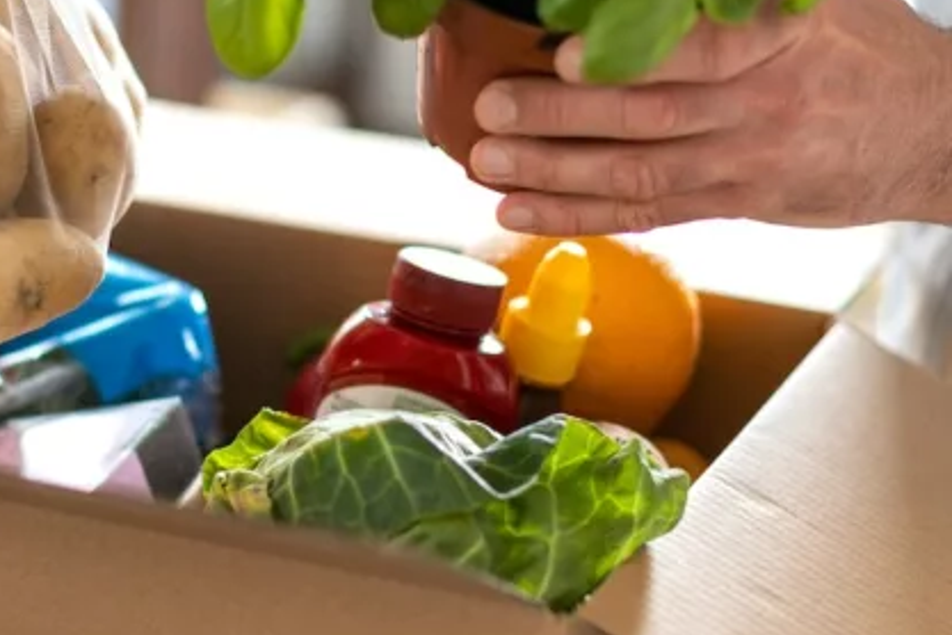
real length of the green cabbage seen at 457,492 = 0.171 m
